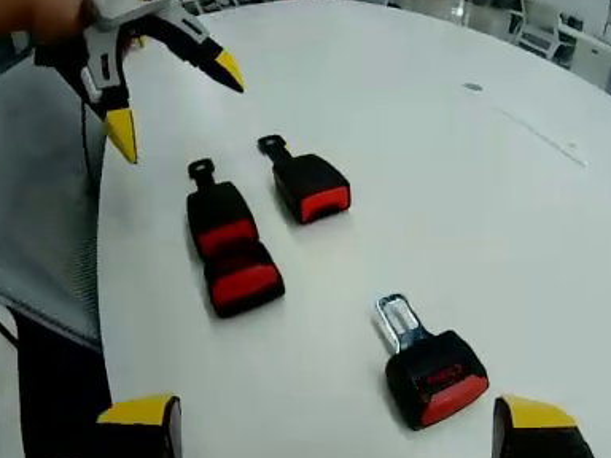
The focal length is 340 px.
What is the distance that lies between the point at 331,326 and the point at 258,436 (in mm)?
86

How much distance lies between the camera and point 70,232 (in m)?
0.281

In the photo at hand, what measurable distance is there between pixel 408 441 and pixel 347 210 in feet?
0.651

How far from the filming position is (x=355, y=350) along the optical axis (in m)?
0.202

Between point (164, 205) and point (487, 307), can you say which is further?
point (164, 205)

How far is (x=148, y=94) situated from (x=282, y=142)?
38.2 centimetres

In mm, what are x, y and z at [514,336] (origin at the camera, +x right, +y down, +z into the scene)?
(148, 73, 196)

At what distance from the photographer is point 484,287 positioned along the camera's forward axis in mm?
230

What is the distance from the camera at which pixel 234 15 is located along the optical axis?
1.144 m

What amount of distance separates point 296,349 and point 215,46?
263mm

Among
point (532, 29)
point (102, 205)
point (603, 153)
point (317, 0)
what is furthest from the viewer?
point (532, 29)

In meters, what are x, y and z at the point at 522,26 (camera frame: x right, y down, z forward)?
(1.935, -1.939, 2.200)

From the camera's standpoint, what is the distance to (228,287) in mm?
213

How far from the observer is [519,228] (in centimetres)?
27.5

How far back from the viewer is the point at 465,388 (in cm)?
15.7

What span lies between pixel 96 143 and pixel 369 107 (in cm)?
41.1

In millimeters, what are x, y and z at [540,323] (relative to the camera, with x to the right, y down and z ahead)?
(176, 67, 201)

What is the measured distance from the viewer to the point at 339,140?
385 mm

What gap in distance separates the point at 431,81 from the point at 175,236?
1.570 feet

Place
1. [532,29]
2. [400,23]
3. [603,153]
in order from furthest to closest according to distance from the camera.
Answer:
[532,29] > [400,23] > [603,153]

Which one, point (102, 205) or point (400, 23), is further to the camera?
point (400, 23)

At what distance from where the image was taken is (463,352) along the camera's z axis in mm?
170

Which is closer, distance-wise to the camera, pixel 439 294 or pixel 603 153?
pixel 439 294
